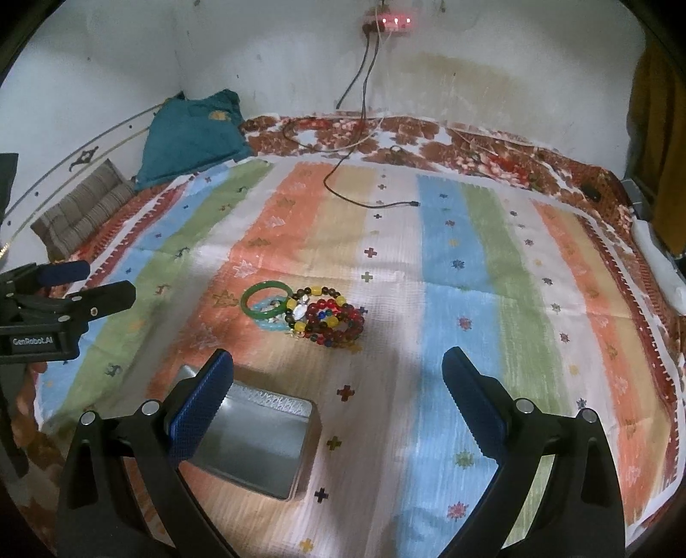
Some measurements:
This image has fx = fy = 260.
Based on this photo, what's the distance between the surface at (x=153, y=313) and the surface at (x=407, y=450)?
(A) 68.1 cm (B) 38.9 cm
Answer: (B) 38.9 cm
Quick one: depth of the surface at (x=500, y=278)?
(A) 54.4 cm (B) 37.0 cm (C) 25.1 cm
Answer: (B) 37.0 cm
Which is further off, the surface at (x=398, y=286) or the surface at (x=415, y=147)?
(A) the surface at (x=398, y=286) (B) the surface at (x=415, y=147)
Answer: (B) the surface at (x=415, y=147)
camera to the surface at (x=153, y=313) distance pls
(A) 22.8 cm (B) 32.8 cm (C) 15.8 cm
Answer: (B) 32.8 cm
Looking at this photo, would you say the surface at (x=237, y=268) is nearer to the camera than the surface at (x=335, y=316)?
(A) No (B) Yes
Answer: (A) No
Give me the depth of the surface at (x=407, y=450).
(A) 42.5 cm (B) 21.3 cm (C) 84.8 cm
Answer: (B) 21.3 cm
